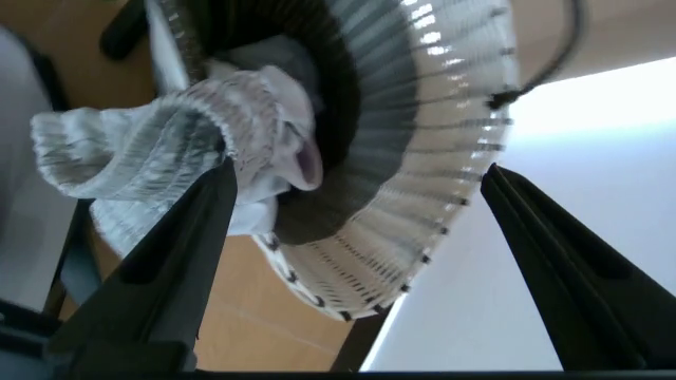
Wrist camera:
<question>Is the camera more than 800 millimetres away from the spot at pixel (500, 297)? Answer in JSON.</question>
<answer>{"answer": false}</answer>
<question>please estimate depth for the spot at pixel (316, 346)
(Unit: mm) Answer in JSON.</question>
<answer>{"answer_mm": 814}</answer>
<question>Estimate the true distance between the spot at pixel (316, 346) and the spot at pixel (412, 64). (Unit: mm) Answer in JSON.</question>
<answer>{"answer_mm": 663}</answer>
<question>What's the range from the camera to the spot at pixel (534, 102)? (Unit: mm) Answer in JSON.</question>
<answer>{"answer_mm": 754}</answer>
<question>Say which is nearer to the lens: the spot at pixel (635, 243) or the spot at pixel (489, 145). Answer in JSON.</question>
<answer>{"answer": "spot at pixel (489, 145)"}</answer>
<question>Is it the spot at pixel (607, 162) or the spot at pixel (412, 64) that's farther from the camera? Answer in JSON.</question>
<answer>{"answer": "spot at pixel (607, 162)"}</answer>
